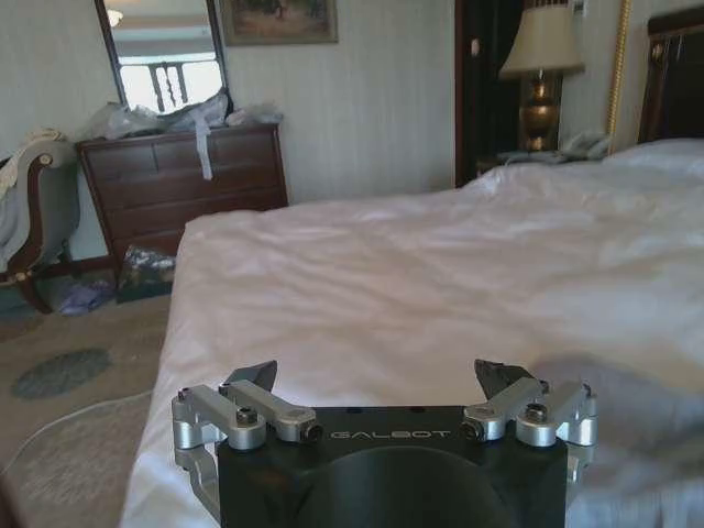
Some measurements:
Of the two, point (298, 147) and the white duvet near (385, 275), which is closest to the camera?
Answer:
The white duvet near (385, 275) is the nearer one.
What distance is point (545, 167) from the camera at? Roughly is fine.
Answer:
It's roughly 1.5 metres from the lens.
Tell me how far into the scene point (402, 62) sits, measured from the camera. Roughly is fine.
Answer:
Close to 3.4 metres.
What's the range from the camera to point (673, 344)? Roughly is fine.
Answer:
Close to 0.6 metres.
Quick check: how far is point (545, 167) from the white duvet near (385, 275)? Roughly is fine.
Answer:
Close to 1.0 metres.
